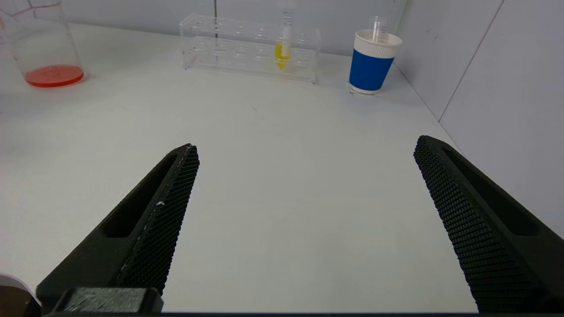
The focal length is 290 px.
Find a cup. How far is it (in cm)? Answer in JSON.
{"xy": [375, 53], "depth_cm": 45.5}
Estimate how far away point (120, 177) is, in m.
0.287
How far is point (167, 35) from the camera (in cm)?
62.5
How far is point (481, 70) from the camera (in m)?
0.373
